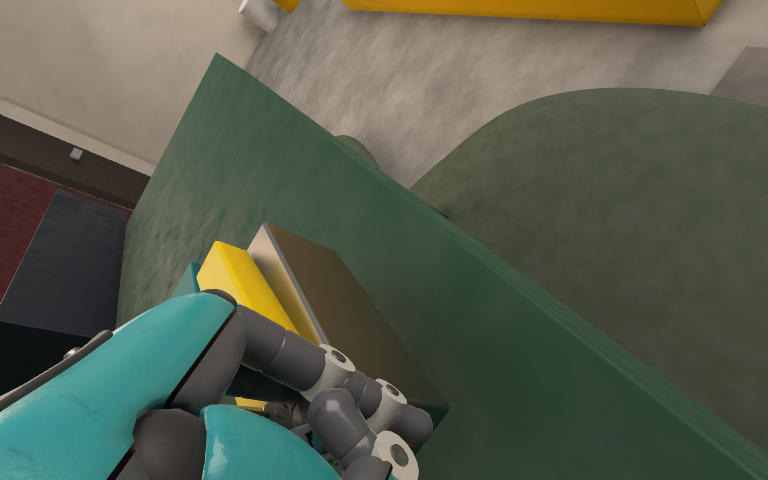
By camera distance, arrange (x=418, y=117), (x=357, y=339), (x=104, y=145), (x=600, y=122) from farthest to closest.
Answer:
1. (x=104, y=145)
2. (x=418, y=117)
3. (x=600, y=122)
4. (x=357, y=339)

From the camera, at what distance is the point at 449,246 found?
0.216 metres

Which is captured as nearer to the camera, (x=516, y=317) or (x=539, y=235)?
(x=516, y=317)

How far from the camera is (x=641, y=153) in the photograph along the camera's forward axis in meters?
1.003

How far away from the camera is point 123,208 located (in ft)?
11.590

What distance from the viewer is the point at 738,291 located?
30.58 inches

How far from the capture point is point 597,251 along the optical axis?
990mm

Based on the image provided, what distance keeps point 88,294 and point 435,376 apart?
80.9cm

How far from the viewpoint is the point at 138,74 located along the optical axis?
4.516m

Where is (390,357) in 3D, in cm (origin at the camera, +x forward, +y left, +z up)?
(15.5, -0.2, -4.4)

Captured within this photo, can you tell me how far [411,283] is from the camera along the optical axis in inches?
8.95

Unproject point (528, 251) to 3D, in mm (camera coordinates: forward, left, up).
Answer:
(1126, -388, -31)

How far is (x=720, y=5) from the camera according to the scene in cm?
110.1

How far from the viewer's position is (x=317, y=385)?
9.4 cm

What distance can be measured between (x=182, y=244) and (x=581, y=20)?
147.3cm

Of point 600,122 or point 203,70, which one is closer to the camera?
point 600,122

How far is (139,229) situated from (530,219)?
0.968 meters

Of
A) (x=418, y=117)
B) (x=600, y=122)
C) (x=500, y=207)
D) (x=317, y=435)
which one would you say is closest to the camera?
(x=317, y=435)

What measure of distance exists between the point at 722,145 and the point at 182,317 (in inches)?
44.41

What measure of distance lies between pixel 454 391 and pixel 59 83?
5.519m

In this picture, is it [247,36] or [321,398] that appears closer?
[321,398]

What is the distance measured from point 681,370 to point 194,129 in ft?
3.475

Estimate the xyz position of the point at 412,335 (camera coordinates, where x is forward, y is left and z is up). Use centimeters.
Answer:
(21.3, -1.5, -4.9)
